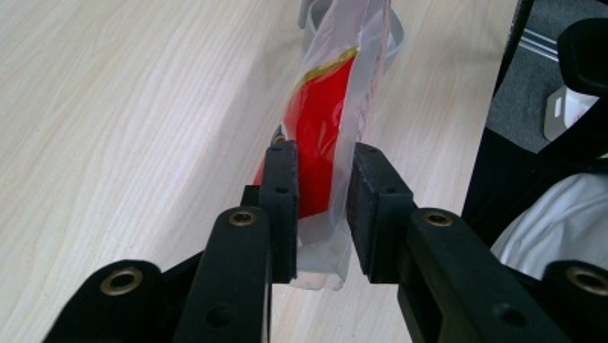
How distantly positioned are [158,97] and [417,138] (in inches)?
11.10

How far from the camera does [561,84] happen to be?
3.821ft

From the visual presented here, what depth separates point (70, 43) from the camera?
1.158ft

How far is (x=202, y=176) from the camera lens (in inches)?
12.92

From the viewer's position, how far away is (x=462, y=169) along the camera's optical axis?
0.360 metres

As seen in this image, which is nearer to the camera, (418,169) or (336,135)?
(336,135)

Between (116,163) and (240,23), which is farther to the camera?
(240,23)

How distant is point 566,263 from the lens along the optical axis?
0.066 metres

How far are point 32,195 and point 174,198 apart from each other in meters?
0.131

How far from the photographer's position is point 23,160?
0.314 m

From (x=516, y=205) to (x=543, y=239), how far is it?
0.234 feet

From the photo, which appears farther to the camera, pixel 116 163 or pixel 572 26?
pixel 572 26

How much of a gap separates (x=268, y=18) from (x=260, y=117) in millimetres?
128

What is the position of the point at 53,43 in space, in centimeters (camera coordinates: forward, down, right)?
(35.1, -13.9, -27.1)

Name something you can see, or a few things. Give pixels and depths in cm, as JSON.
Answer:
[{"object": "pouch", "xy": [327, 125], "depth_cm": 10.7}]

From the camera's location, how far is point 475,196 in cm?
43.1

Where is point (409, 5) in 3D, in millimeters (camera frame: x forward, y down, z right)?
(414, -210, 133)

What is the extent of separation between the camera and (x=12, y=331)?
0.275 meters
